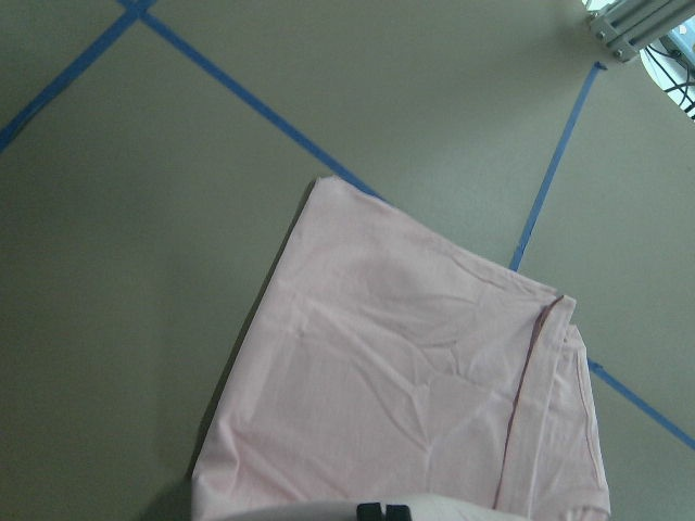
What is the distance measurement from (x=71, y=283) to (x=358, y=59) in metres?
0.310

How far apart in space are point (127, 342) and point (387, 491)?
0.677 feet

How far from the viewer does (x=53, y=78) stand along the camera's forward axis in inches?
13.41

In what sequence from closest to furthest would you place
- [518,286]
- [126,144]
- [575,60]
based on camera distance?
1. [126,144]
2. [518,286]
3. [575,60]

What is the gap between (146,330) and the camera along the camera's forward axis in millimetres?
325

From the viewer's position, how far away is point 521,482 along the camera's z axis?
417 mm

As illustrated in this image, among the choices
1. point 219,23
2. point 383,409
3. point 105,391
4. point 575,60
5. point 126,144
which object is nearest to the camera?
point 105,391

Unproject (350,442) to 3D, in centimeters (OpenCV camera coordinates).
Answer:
(0.2, 12.8, 36.1)

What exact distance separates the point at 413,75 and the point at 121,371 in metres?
0.368

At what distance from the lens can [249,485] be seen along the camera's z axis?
1.052 ft

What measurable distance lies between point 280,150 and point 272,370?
173 millimetres

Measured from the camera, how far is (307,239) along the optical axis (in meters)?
0.390

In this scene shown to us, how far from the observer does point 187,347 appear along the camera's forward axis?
332 mm

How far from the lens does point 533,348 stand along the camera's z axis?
1.522ft

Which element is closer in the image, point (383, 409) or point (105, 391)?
point (105, 391)

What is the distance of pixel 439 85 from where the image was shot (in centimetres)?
50.3

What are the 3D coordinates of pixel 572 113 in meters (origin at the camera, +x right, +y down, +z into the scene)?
(0.260, -0.174, 0.584)

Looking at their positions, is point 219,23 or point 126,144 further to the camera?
point 219,23

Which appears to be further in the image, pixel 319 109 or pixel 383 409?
pixel 319 109

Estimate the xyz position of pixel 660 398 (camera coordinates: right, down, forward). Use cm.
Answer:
(33.7, 14.6, 54.3)

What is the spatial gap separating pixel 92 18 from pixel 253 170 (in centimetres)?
15.5

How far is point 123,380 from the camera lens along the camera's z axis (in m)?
0.312

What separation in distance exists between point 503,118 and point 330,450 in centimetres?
37.8
